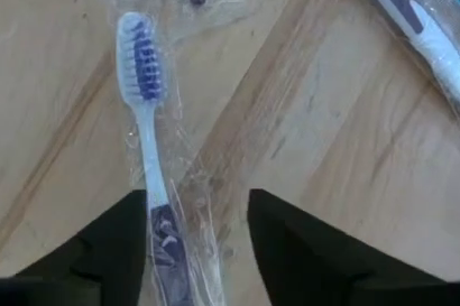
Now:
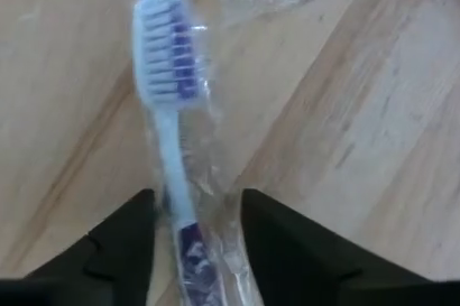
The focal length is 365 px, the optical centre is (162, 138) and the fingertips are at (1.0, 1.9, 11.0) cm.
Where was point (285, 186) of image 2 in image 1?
[229, 174]
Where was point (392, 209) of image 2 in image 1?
[319, 190]
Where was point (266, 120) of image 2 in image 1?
[210, 118]
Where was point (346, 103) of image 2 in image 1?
[276, 103]
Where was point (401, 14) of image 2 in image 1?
[318, 28]
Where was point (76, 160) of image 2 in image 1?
[50, 156]
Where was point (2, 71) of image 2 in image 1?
out of view
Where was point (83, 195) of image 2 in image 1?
[55, 186]
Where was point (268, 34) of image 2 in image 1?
[208, 47]
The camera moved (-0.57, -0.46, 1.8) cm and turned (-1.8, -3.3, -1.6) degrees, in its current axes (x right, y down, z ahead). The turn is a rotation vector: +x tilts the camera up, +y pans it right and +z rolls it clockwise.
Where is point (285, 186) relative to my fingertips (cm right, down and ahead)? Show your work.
Same point in image 1: (229, 174)
Lens distortion: small
With the camera's turn undone = (229, 174) rotated by (1.8, 3.3, 1.6) degrees = (250, 165)
Shift in x = 250 − 285 = -35 px
Pixels from centre = 250 − 162 = 88 px
Depth = (focal length × move right − pixels from centre × move ahead) ÷ shift = (365 × (-0.57) − 88 × 1.8) ÷ (-35) = (-208.05 − 158.4) ÷ (-35) = -366.45 ÷ (-35) = 10.5 cm
Right of the camera = (x − centre x) × depth ÷ focal length = (285 − 162) × 10.5 ÷ 365 = 3.5 cm
Down from the camera = (y − centre y) × depth ÷ focal length = (186 − 138) × 10.5 ÷ 365 = 1.4 cm
From the fingertips = (right, down, depth) − fingertips = (3.5, 1.4, 10.5) − (1.0, 1.9, 11.0) = (2.5, -0.5, -0.5) cm
If I closed now, would that point be between the fingertips? maybe
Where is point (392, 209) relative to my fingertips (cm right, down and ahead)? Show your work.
Same point in image 1: (319, 190)
Lens distortion: small
With the camera's turn undone = (319, 190) rotated by (1.8, 3.3, 1.6) degrees = (342, 184)
Shift in x = 342 − 392 = -50 px
Pixels from centre = 342 − 162 = 180 px
Depth = (focal length × move right − pixels from centre × move ahead) ÷ shift = (365 × (-0.57) − 180 × 1.8) ÷ (-50) = (-208.05 − 324) ÷ (-50) = -532.05 ÷ (-50) = 10.6 cm
Right of the camera = (x − centre x) × depth ÷ focal length = (392 − 162) × 10.6 ÷ 365 = 6.7 cm
Down from the camera = (y − centre y) × depth ÷ focal length = (209 − 138) × 10.6 ÷ 365 = 2.1 cm
From the fingertips = (right, down, depth) − fingertips = (6.7, 2.1, 10.6) − (1.0, 1.9, 11.0) = (5.7, 0.2, -0.4) cm
If I closed now, would that point be between the fingertips? no
